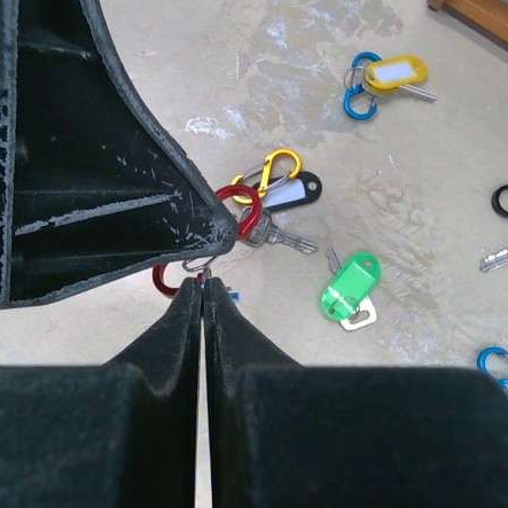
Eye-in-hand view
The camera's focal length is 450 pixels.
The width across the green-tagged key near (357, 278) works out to 21 millimeters.
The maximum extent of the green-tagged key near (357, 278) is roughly 49 millimeters.
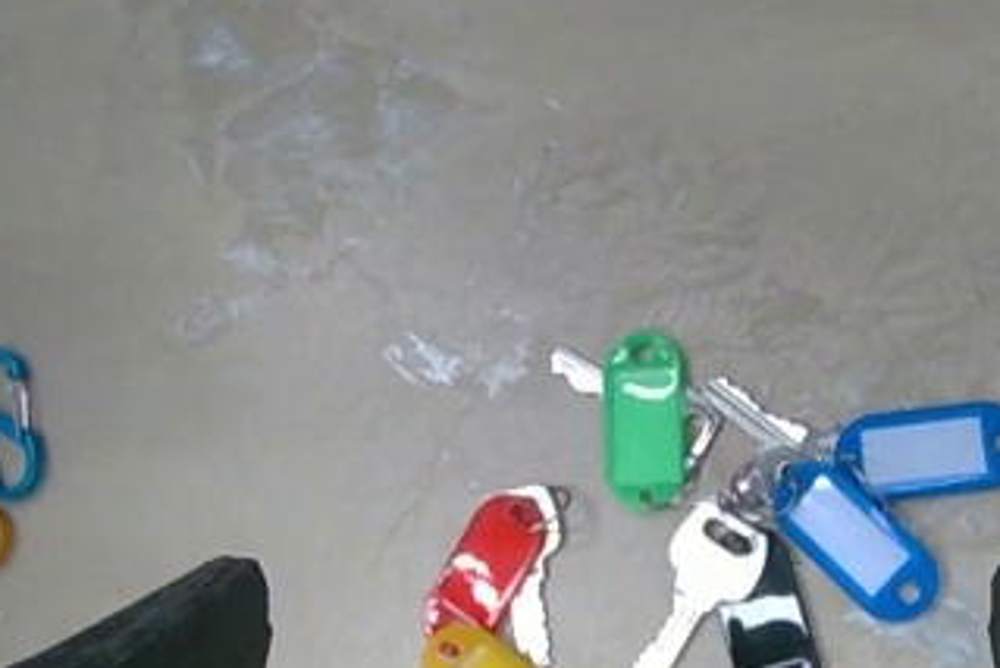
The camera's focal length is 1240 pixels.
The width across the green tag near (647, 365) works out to 22 millimeters.
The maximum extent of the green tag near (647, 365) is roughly 47 millimeters.
